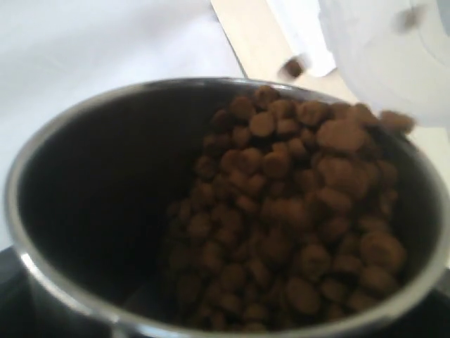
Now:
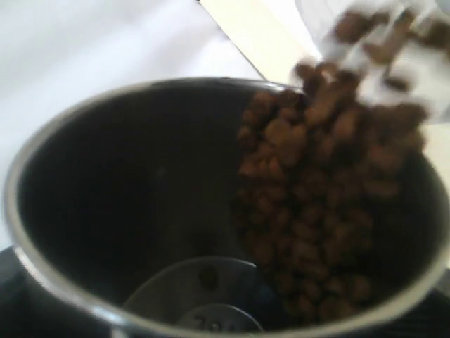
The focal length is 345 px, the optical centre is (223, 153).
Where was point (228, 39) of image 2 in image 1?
[218, 21]
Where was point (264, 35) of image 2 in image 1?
[255, 26]
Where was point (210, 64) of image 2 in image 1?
[194, 40]
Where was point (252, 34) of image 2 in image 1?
[243, 21]
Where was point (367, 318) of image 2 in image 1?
on the gripper
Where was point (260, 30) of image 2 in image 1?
[252, 20]
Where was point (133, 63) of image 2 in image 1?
[114, 15]
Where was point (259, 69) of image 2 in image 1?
[240, 59]
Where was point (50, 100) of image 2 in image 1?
[13, 26]
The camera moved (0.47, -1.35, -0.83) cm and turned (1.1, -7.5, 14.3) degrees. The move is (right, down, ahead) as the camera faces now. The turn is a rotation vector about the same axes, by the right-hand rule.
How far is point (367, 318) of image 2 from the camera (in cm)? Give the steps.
In image 1: it moves with the camera, so can't triangulate
Depth ≈ 5.3 cm
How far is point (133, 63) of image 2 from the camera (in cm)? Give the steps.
In image 1: (114, 15)
Lens distortion: small
With the camera's turn undone = (114, 15) rotated by (-1.1, 7.5, -14.3) degrees = (134, 52)
Disparity in y = 52 - 63 = -11 px
Pixels from centre = 52 - 153 = -101 px
Depth = (focal length × move down - pixels from centre × move ahead) / disparity = (345 × (-1.35) - (-101) × (-0.83)) / (-11) = (-465.75 - 83.83) / (-11) = -549.58 / (-11) = 50.0 cm
